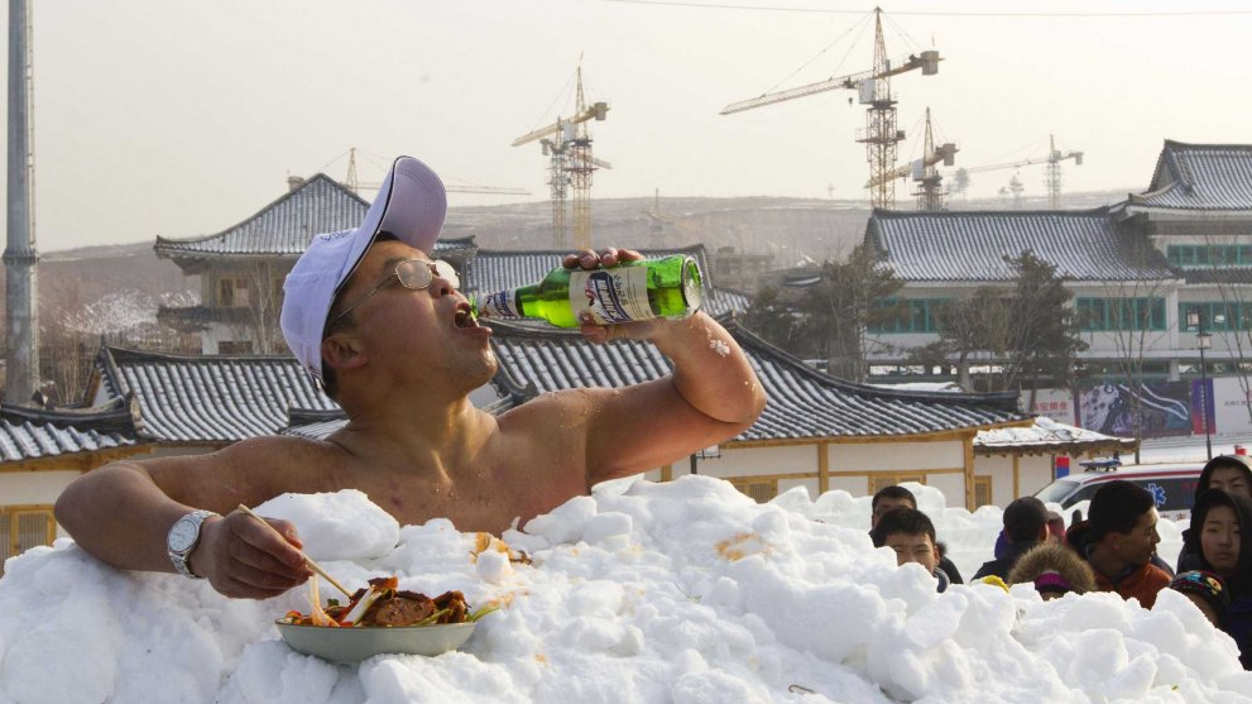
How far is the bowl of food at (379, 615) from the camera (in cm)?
189.7
